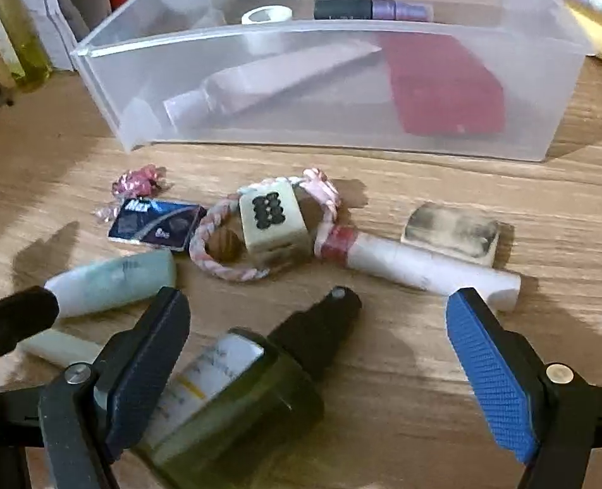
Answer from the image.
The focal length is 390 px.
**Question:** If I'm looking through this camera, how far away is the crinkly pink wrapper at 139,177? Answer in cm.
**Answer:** The depth of the crinkly pink wrapper at 139,177 is 20.6 centimetres.

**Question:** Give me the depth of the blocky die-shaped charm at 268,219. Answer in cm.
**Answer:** The blocky die-shaped charm at 268,219 has a depth from the camera of 15.7 centimetres.

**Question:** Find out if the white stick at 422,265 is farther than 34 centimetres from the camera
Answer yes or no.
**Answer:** No

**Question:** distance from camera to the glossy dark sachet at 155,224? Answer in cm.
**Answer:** The distance between the lens and the glossy dark sachet at 155,224 is 18.4 centimetres.

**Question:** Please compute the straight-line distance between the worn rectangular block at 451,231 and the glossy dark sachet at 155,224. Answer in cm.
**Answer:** The distance from the worn rectangular block at 451,231 to the glossy dark sachet at 155,224 is 13.7 centimetres.

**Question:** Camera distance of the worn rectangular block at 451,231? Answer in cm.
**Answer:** The worn rectangular block at 451,231 lies at roughly 15.1 centimetres from the camera.

